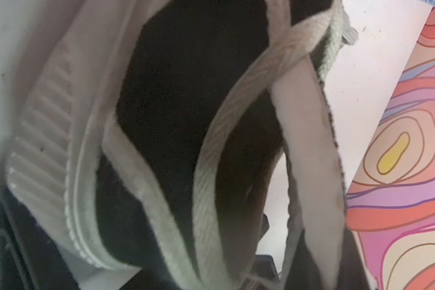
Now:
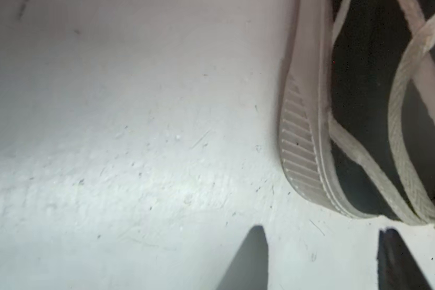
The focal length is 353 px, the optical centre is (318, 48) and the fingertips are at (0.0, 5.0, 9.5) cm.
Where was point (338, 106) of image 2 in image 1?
[129, 107]
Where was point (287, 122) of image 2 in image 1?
[35, 112]
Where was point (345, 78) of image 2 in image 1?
[152, 71]
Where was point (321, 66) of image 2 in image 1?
[119, 44]
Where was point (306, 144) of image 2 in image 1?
[56, 154]
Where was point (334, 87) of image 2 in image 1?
[130, 79]
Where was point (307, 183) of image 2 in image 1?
[41, 212]
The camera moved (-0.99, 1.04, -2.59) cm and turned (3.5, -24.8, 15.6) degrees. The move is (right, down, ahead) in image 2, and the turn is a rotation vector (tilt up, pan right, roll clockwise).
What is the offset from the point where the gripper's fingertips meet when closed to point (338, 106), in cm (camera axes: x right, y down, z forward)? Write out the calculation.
Match in image 1: (129, 107)
Lens distortion: small
With the camera's turn undone = (129, 107) rotated by (-3.5, 24.8, -15.6) degrees = (317, 146)
Shift in y = 146 - 106 = 40 px
Pixels from centre = 146 - 48 = 98 px
Depth = (focal length * move down - pixels from centre * move ahead) / shift = (353 * 1.04 - 98 * (-2.59)) / 40 = (367.12 - (-253.82)) / 40 = 620.94 / 40 = 15.5 cm
Right of the camera = (x - centre x) * depth / focal length = (338 - 318) * 15.5 / 353 = 0.9 cm
Down from the camera = (y - centre y) * depth / focal length = (106 - 48) * 15.5 / 353 = 2.5 cm
Offset = (right, down, depth) - fingertips = (0.9, 2.5, 15.5) - (0.0, 5.0, 9.5) = (0.9, -2.5, 6.0) cm
If I closed now, would that point be between the fingertips? no
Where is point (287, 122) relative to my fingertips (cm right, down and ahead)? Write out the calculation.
Match in image 1: (35, 112)
Lens distortion: small, but non-square pixels can throw off triangulation
Depth by eye: about 17.5 cm
Right of the camera: about -1.5 cm
Down from the camera: about 3.4 cm
Offset = (right, down, depth) - fingertips = (-1.5, 3.4, 17.5) - (0.0, 5.0, 9.5) = (-1.5, -1.6, 8.0) cm
If I closed now, would that point be between the fingertips? no
